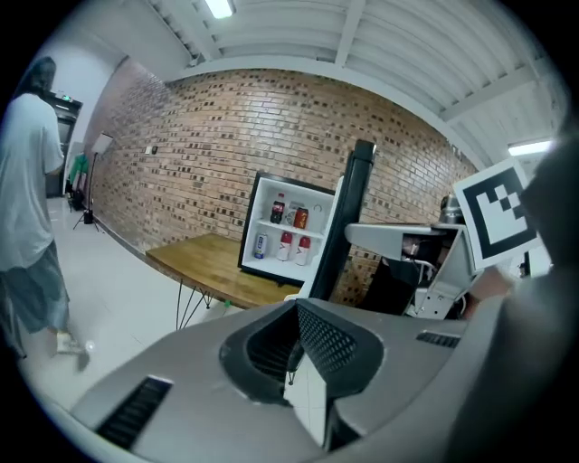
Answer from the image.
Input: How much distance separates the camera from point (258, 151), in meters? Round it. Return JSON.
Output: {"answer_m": 1.06}
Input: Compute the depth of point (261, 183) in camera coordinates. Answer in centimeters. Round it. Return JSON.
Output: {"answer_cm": 59}
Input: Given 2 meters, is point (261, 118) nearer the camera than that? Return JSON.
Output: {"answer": true}
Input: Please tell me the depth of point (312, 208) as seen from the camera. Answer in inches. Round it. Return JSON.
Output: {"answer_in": 31}
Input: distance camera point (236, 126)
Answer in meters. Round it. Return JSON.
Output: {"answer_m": 1.02}
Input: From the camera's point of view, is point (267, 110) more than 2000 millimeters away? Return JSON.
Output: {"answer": false}
